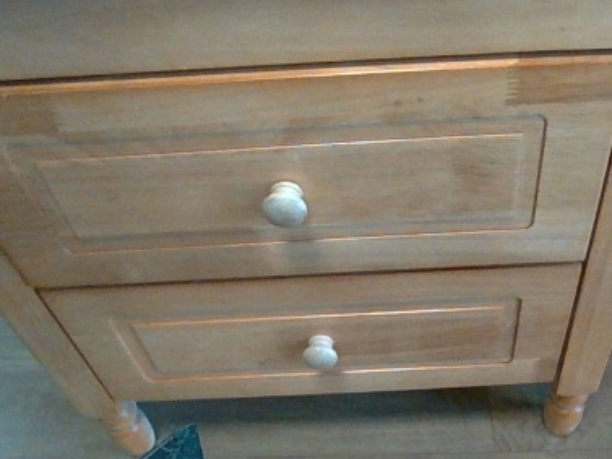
* **left/right shift for the drawer @ column 401, row 167:** left by 0.9 centimetres
* **gripper approach offset of the drawer @ column 401, row 167:** 27.4 centimetres
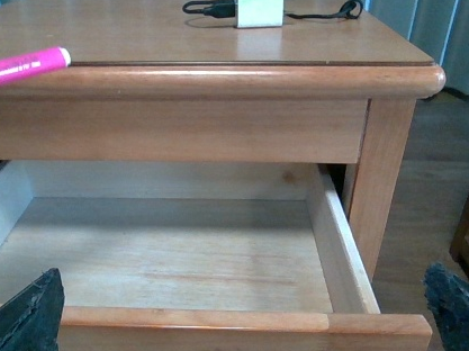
* **left/right shift for the white charger @ column 260, row 6:** right by 4.9 centimetres
* **gripper approach offset of the white charger @ column 260, row 6:** 40.2 centimetres
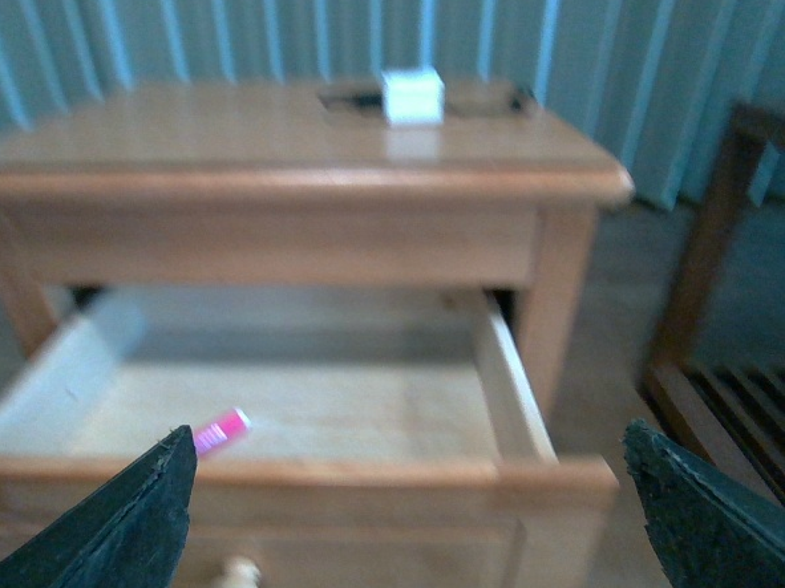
* **left/right shift for the drawer @ column 526, row 478:** right by 6.8 centimetres
* **gripper approach offset of the pink marker @ column 223, row 429:** 24.7 centimetres
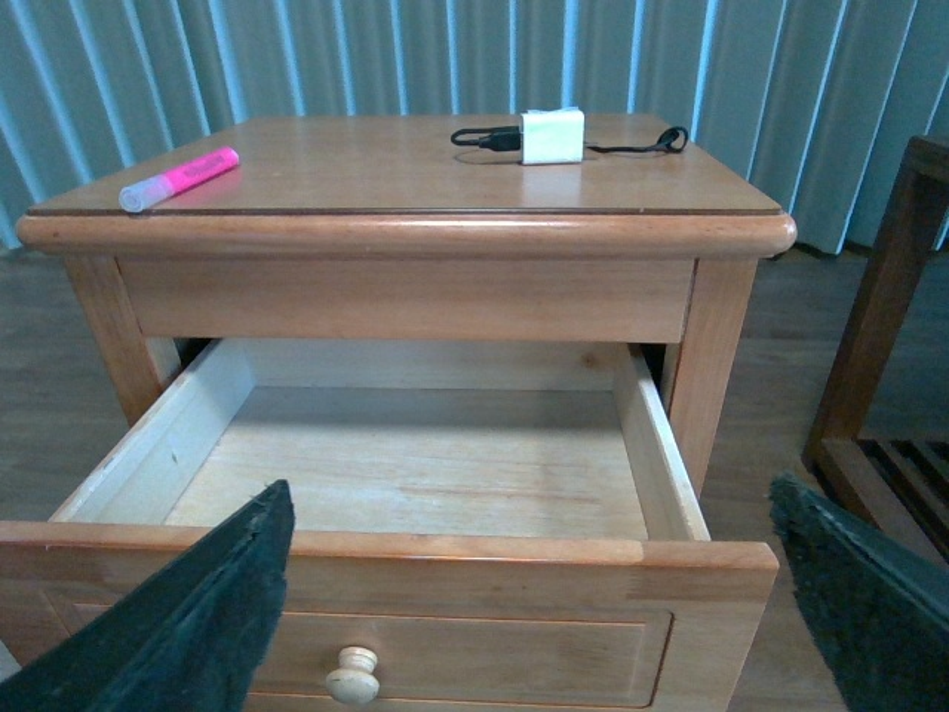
* **left/right shift for the drawer @ column 444, row 546:** left by 2.2 centimetres
* **gripper approach offset of the drawer @ column 444, row 546:** 10.2 centimetres
